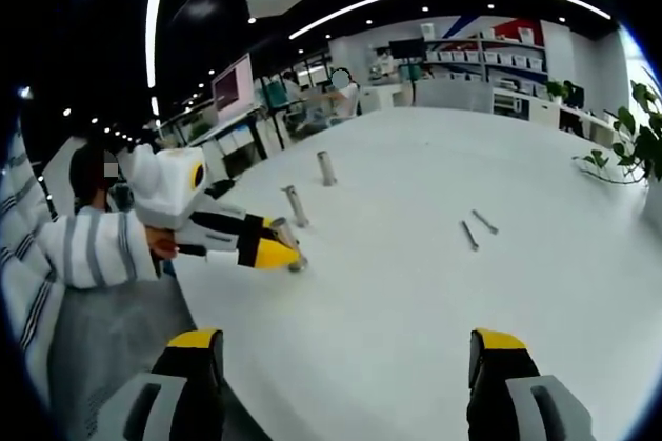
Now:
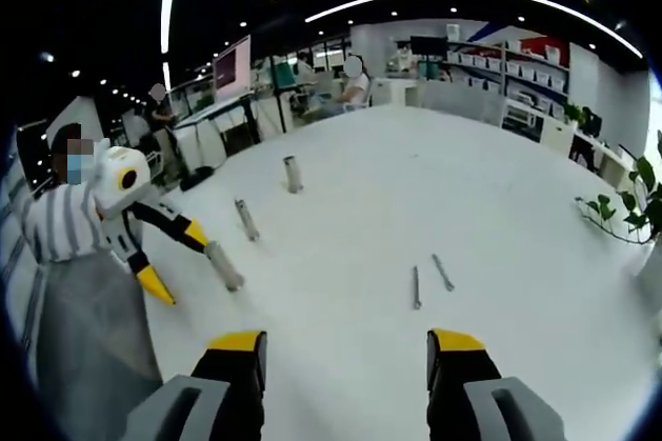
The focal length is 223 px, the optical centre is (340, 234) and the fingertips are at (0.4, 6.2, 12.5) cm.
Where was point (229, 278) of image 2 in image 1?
[296, 260]
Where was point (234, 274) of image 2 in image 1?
[299, 256]
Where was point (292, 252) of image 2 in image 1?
[346, 229]
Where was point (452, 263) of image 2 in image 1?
[489, 215]
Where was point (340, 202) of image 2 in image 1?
[375, 186]
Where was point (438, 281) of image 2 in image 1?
[483, 228]
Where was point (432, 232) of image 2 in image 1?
[463, 195]
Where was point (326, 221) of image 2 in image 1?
[369, 201]
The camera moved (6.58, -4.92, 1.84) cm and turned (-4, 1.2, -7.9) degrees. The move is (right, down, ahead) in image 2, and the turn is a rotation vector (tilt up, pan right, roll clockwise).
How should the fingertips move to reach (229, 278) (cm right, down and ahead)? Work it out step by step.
In image 1: (296, 260)
Lens distortion: too large to triangulate
Depth ≈ 22.3 cm
Right of the camera ≈ -12.3 cm
Down from the camera ≈ 4.9 cm
Offset = (right, down, depth) - fingertips = (-12.3, 4.9, 22.3) - (0.4, 6.2, 12.5) = (-12.7, -1.3, 9.8) cm
Would closing now pinch that exact spot? no
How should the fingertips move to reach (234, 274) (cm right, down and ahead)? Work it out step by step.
In image 1: (299, 256)
Lens distortion: too large to triangulate
Depth ≈ 22.7 cm
Right of the camera ≈ -11.9 cm
Down from the camera ≈ 4.5 cm
Offset = (right, down, depth) - fingertips = (-11.9, 4.5, 22.7) - (0.4, 6.2, 12.5) = (-12.3, -1.7, 10.2) cm
Would closing now pinch that exact spot? no
